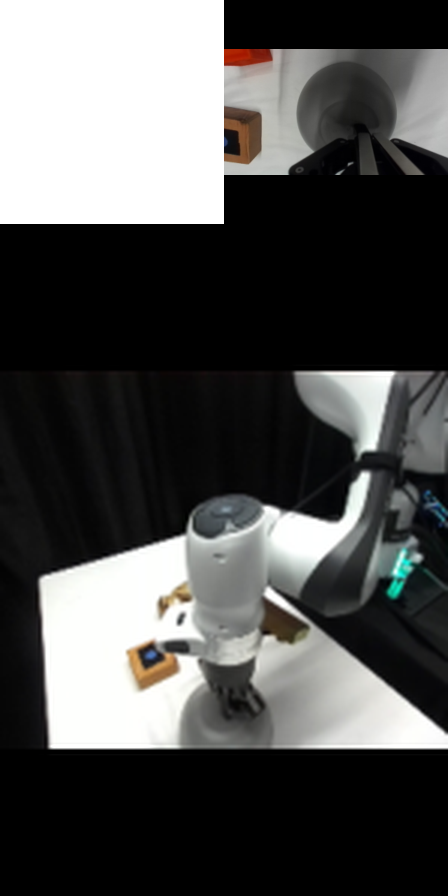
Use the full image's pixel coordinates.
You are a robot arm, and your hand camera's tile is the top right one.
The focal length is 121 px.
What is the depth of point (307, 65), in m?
0.196
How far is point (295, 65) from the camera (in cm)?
19.6
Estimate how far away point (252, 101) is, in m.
0.214
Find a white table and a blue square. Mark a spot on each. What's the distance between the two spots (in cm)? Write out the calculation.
White table: at (424, 75), depth ≈ 20.3 cm
Blue square: at (241, 135), depth ≈ 19.7 cm
Offset across the image ≈ 31.8 cm
Depth offset = 20.3 − 19.7 = 0.6 cm
Distance = √(offset across the image² + depth offset²) = √(31.8² + 0.6²) = 31.8 cm
